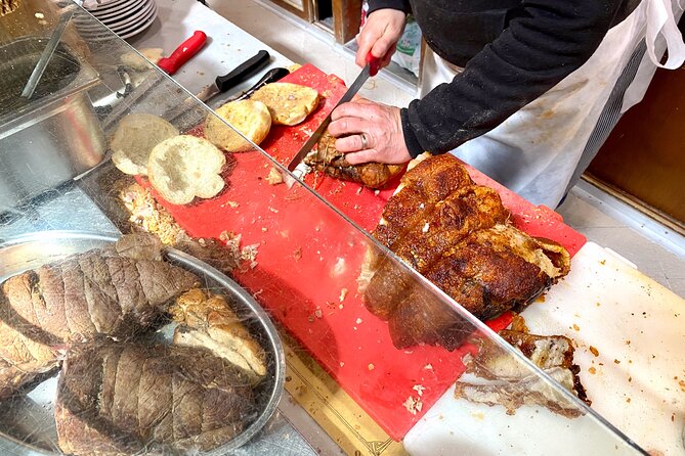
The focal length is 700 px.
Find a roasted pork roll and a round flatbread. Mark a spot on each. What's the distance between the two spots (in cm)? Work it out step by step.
Roasted pork roll: at (452, 257), depth ≈ 99.7 cm
Round flatbread: at (185, 169), depth ≈ 98.0 cm
Gap across the image ≈ 39.3 cm
Depth gap = 99.7 − 98.0 = 1.7 cm
Distance = √(gap across the image² + depth gap²) = √(39.3² + 1.7²) = 39.3 cm
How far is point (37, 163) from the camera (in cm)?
96.1
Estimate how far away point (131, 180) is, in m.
0.957
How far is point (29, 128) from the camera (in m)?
0.956
